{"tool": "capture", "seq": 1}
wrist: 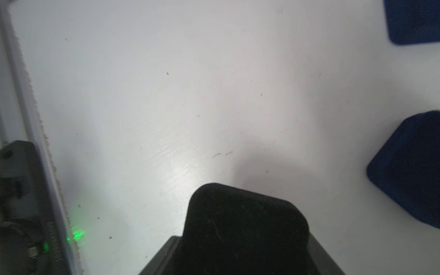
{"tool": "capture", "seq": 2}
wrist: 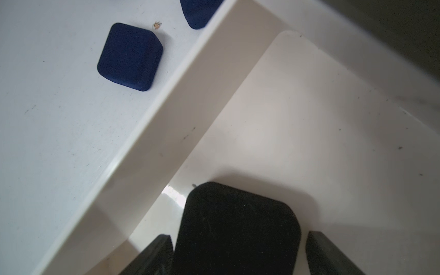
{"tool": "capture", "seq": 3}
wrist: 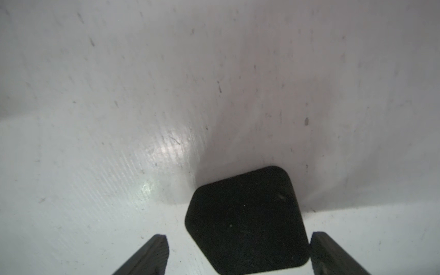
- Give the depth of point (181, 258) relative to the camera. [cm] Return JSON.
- {"value_cm": 13.7}
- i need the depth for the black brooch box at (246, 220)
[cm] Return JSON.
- {"value_cm": 7.8}
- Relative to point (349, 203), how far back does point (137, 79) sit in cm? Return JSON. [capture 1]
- {"value_cm": 4.8}
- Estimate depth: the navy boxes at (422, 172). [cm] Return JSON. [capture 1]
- {"value_cm": 10.7}
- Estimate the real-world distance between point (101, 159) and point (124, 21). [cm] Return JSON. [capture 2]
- {"value_cm": 15.6}
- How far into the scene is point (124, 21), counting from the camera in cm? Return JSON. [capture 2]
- {"value_cm": 21.7}
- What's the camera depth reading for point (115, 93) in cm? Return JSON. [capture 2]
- {"value_cm": 20.9}
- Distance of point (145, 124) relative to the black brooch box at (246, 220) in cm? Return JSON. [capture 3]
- {"value_cm": 6.6}
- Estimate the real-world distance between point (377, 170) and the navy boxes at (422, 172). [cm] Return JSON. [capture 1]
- {"value_cm": 2.4}
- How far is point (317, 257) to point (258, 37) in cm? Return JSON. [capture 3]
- {"value_cm": 9.6}
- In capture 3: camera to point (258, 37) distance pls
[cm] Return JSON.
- {"value_cm": 6.8}
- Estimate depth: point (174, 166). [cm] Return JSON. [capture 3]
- {"value_cm": 9.9}
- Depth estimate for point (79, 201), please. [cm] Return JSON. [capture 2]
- {"value_cm": 19.9}
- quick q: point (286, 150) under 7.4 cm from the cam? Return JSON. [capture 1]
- {"value": false}
